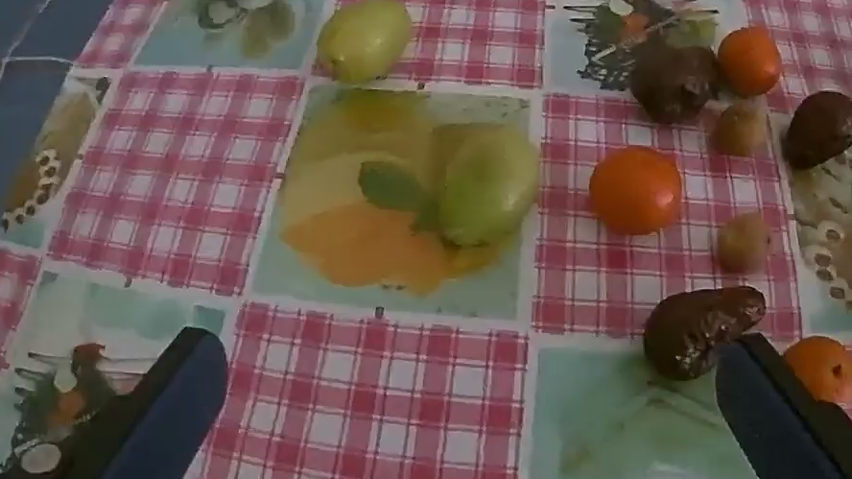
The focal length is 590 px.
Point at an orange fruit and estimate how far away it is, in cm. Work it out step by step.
Pixel: (635, 183)
Endpoints: (635, 146), (635, 234)
Span in the image = 234 - 146 = 88 px
Actual span: about 3.7 cm
Distance from the camera = focal length * actual span / span in the image = 590 * 3.7 / 88 = 24.8 cm
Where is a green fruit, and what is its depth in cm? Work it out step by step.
Pixel: (363, 41)
Endpoints: (329, 73), (401, 1)
Span in the image = sqrt((401 - 329)^2 + (73 - 1)^2) = 102 px
Actual span: about 5.1 cm
Distance from the camera = focal length * actual span / span in the image = 590 * 5.1 / 102 = 29.5 cm
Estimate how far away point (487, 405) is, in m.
0.211
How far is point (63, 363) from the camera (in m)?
0.213
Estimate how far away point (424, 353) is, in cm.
22.3
